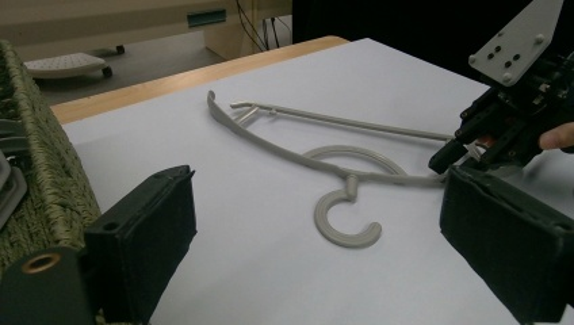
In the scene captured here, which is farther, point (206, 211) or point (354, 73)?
point (354, 73)

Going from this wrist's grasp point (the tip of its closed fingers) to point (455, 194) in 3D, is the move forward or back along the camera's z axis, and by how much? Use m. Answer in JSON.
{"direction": "back", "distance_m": 0.024}

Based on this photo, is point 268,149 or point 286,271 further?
point 268,149

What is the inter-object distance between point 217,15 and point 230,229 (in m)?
1.50

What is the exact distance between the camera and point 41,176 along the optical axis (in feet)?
0.46

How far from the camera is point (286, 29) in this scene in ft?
6.43

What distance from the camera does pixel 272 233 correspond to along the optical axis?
0.26 m

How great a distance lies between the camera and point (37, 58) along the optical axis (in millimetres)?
1104

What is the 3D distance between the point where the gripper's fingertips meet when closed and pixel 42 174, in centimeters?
13.1

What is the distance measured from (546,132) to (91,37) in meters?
1.46

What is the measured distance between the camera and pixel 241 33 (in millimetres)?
1667

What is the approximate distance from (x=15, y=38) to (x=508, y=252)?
4.849ft

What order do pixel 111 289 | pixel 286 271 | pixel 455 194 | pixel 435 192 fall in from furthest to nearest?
pixel 435 192 → pixel 286 271 → pixel 455 194 → pixel 111 289

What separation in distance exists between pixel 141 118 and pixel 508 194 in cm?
39.5

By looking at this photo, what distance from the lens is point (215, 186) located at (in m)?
0.30

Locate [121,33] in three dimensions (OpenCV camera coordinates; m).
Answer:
(-0.707, -0.552, 1.247)

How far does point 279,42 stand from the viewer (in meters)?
1.89

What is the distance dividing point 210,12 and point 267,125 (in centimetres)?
133.0

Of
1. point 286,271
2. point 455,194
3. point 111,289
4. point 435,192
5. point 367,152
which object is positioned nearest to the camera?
point 111,289

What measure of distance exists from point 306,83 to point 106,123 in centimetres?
29.8

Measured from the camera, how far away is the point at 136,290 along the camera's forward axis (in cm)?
6.4

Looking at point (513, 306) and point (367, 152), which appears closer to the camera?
point (513, 306)

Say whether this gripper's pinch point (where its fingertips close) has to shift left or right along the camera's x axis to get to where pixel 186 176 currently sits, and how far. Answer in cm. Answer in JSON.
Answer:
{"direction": "left", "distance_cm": 4.1}

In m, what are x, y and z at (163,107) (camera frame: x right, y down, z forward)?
(-0.169, -0.074, 0.402)

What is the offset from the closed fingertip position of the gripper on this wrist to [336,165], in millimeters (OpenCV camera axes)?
(45, -2, 212)

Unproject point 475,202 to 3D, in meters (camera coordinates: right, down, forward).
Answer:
(0.052, 0.011, 0.080)

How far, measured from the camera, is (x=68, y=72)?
58.98 inches
